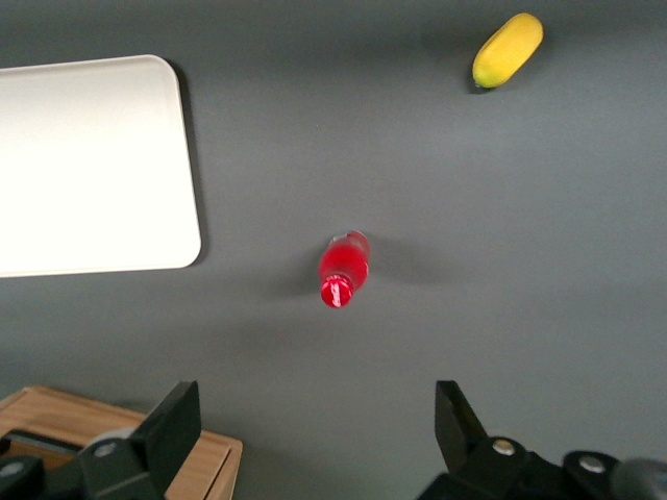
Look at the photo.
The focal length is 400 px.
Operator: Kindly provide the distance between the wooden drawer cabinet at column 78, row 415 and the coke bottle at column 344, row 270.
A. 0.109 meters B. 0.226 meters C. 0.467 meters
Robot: C. 0.467 meters
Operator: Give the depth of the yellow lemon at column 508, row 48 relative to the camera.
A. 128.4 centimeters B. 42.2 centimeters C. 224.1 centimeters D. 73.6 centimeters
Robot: B. 42.2 centimeters
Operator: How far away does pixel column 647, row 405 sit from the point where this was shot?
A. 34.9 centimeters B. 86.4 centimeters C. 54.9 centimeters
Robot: C. 54.9 centimeters
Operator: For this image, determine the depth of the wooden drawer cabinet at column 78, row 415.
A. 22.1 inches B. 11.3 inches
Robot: A. 22.1 inches
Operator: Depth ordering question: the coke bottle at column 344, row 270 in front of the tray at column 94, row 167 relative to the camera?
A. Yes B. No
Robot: A. Yes
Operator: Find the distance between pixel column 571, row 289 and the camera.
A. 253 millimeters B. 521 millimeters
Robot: B. 521 millimeters
